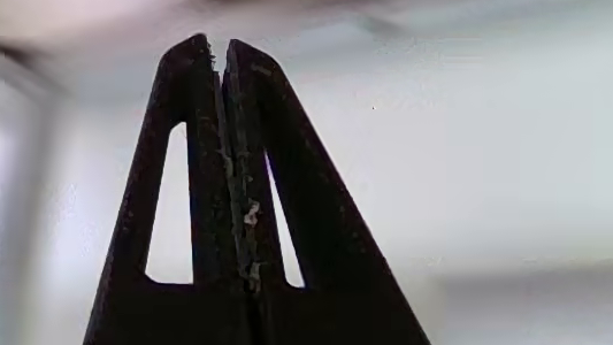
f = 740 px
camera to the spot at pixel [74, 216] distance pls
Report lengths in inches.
Its depth is about 22.4 inches.

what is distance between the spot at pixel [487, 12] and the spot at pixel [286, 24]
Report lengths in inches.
Somewhere around 4.6 inches.

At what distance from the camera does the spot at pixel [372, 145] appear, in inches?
Around 20.0 inches.

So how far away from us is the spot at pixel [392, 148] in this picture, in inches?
Depth: 19.9 inches.

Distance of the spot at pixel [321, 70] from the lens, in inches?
Close to 20.1 inches.

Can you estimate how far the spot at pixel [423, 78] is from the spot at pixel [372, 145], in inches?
Roughly 2.1 inches.

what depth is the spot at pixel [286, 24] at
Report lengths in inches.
The spot at pixel [286, 24] sits about 18.8 inches away.

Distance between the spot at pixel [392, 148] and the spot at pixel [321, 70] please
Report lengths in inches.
I get 2.7 inches.

